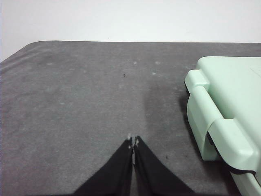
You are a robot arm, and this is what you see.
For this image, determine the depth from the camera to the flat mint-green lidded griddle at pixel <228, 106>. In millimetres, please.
Depth: 215 mm.
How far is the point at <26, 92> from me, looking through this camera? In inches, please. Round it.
The point at <26, 92> sits about 15 in away.
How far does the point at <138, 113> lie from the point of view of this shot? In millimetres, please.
Estimated at 331 mm.
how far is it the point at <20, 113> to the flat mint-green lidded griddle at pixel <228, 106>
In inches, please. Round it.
Roughly 13 in in a straight line.
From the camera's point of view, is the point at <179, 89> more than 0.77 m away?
no
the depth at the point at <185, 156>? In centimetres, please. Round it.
I'd say 25 cm.
